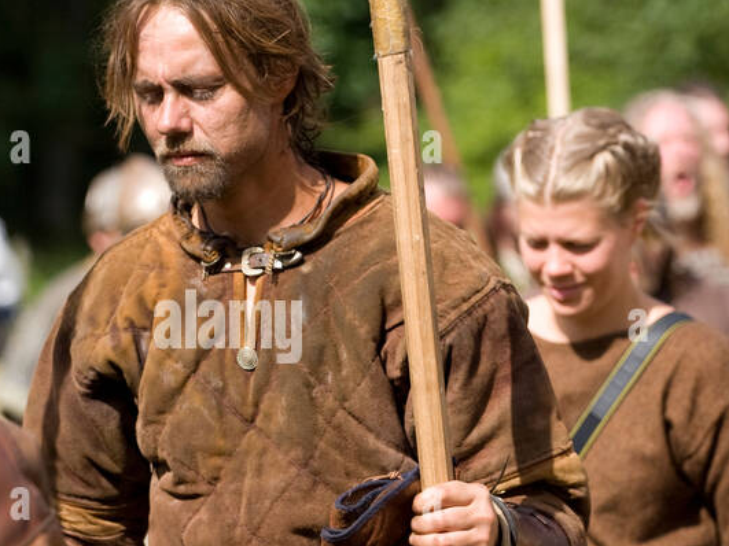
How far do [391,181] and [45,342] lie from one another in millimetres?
978

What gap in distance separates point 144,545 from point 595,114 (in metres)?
1.30

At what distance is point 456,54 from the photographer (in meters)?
23.6

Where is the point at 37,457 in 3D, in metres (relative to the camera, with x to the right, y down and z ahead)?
(-0.39, 0.22, 2.71)

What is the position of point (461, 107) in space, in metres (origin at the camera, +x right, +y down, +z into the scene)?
(0.95, -1.61, 22.75)

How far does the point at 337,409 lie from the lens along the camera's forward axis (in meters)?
3.65

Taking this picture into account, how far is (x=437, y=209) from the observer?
8106 millimetres

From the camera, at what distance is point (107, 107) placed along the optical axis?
13.1 feet

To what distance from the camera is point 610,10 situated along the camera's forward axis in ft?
66.6

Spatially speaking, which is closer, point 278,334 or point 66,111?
point 278,334

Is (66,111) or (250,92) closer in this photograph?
(250,92)

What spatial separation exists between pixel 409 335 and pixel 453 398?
297mm

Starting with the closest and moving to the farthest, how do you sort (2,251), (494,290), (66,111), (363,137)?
(494,290) < (2,251) < (363,137) < (66,111)

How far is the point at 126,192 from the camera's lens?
8193 millimetres

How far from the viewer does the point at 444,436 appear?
337 centimetres

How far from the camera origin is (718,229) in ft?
25.0

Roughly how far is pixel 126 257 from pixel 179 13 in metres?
0.47

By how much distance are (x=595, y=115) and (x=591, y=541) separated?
34.6 inches

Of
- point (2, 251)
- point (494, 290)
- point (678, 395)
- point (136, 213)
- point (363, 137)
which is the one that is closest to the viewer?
point (494, 290)

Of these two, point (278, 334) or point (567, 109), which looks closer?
point (278, 334)

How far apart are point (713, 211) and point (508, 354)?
408cm

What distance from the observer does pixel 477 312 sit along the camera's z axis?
364cm

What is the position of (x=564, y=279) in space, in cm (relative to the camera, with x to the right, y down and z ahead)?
(41, 1, 481)
